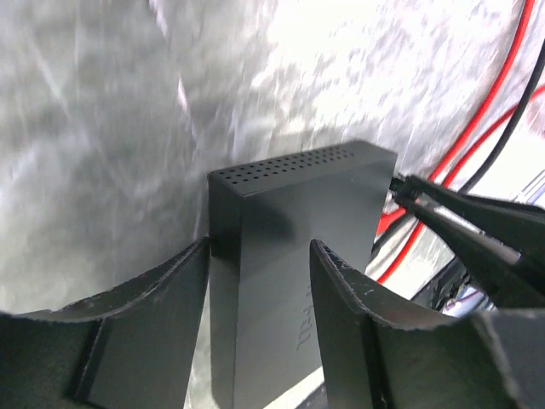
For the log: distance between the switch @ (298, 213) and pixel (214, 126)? 0.051 metres.
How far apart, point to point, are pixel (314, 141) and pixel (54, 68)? 0.112 metres.
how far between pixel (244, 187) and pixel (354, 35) 0.091 metres.
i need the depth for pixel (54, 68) 0.090 metres.
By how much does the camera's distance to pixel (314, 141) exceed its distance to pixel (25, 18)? 0.086 metres.
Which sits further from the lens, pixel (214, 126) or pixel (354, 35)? Pixel (354, 35).
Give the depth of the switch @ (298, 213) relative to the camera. 0.146 metres.
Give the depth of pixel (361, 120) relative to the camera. 0.184 metres.
